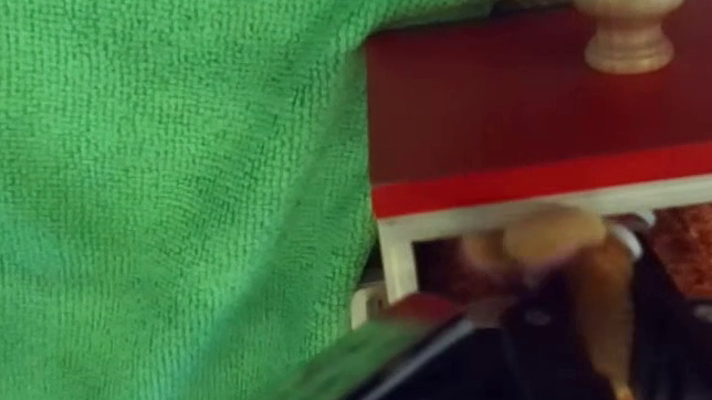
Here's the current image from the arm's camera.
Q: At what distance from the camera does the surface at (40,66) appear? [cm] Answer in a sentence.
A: The surface at (40,66) is at a depth of 22.3cm.
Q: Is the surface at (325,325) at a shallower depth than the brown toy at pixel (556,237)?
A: no
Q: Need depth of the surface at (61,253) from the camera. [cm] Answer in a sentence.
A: The estimated depth of the surface at (61,253) from the camera is 25.4cm.
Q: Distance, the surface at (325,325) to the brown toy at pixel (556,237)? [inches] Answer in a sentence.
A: The distance separating the surface at (325,325) and the brown toy at pixel (556,237) is roughly 5.4in.
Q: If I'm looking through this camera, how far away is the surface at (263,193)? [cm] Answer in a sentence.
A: From where the picture was taken, the surface at (263,193) is about 24.1cm away.
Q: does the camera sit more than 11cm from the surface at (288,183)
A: yes
